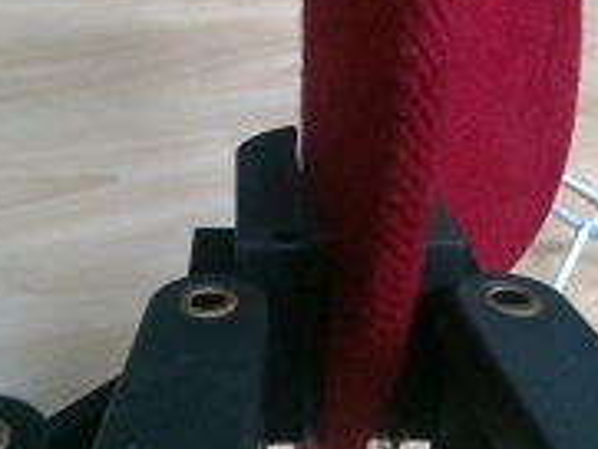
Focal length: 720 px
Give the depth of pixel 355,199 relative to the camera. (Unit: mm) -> 81 mm
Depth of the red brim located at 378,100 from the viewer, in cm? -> 7.5 cm
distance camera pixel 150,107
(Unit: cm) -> 37.3 cm
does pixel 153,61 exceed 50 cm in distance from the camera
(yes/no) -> no
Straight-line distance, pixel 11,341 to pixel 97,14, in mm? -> 218 mm
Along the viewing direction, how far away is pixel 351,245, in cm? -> 8.3 cm
